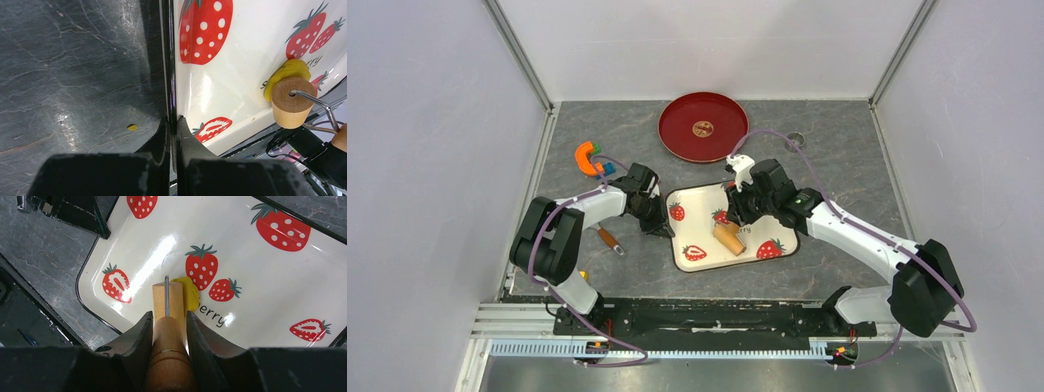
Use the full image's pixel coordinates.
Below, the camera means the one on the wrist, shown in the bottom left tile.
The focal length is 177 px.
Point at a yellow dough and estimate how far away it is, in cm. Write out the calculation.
Pixel: (189, 294)
Edges: (181, 277), (194, 311)
Apparent size = sqrt((194 - 181)**2 + (311 - 277)**2) = 36 px
True size ~ 5.2 cm
Depth = focal length * true size / apparent size = 177 * 5.2 / 36 = 25.6 cm
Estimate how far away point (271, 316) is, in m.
0.241
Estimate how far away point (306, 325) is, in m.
0.232
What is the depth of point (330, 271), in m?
0.221
